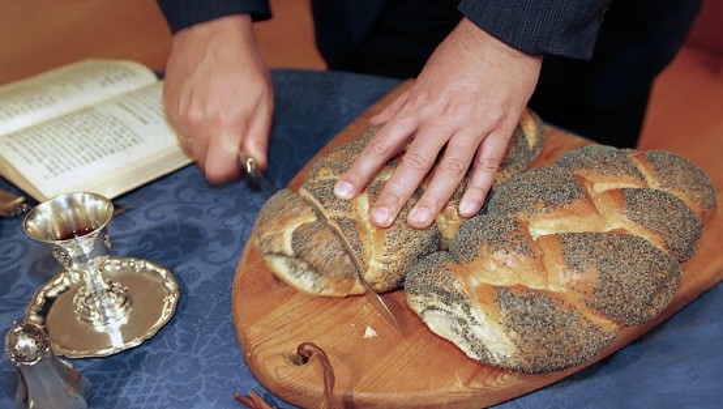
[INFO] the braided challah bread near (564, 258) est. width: 16 centimeters
